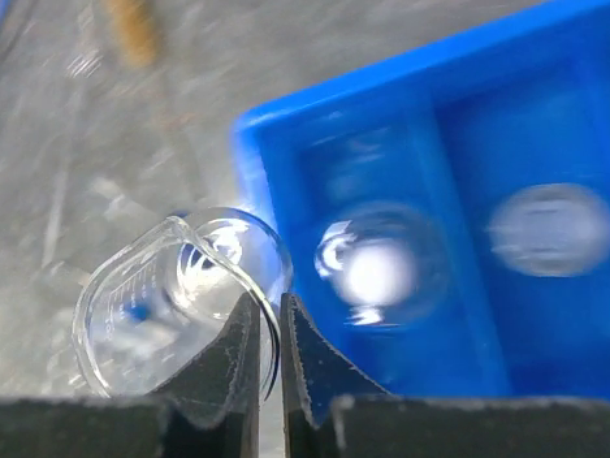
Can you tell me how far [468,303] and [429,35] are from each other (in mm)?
165

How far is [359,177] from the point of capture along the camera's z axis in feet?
1.057

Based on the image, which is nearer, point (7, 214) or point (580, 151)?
point (580, 151)

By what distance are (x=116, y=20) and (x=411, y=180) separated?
23.4cm

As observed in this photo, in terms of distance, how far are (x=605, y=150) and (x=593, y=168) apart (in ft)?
0.037

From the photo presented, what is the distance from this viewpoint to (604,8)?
0.731 ft

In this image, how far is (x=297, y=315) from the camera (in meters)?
0.122

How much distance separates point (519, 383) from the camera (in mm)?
300

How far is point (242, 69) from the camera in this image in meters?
0.347

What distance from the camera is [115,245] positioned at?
368 millimetres

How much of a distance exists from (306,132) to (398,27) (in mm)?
102

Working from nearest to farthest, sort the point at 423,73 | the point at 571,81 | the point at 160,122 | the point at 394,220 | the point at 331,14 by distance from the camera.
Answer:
the point at 423,73 < the point at 394,220 < the point at 571,81 < the point at 331,14 < the point at 160,122

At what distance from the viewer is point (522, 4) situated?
30.7 centimetres

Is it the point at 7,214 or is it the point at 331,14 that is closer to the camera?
the point at 331,14

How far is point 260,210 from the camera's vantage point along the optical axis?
254 millimetres

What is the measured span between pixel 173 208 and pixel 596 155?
26.5cm

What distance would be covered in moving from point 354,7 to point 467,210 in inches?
5.85

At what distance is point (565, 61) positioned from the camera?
280 mm

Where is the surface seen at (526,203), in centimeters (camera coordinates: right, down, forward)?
(9.2, -1.1, 21.6)

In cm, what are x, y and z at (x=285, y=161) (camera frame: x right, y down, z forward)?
(-1.2, -4.0, 30.3)

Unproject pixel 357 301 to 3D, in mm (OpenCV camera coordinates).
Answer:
(22, 31, 223)

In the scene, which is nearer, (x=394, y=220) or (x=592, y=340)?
(x=394, y=220)

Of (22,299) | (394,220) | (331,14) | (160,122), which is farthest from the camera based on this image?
(22,299)
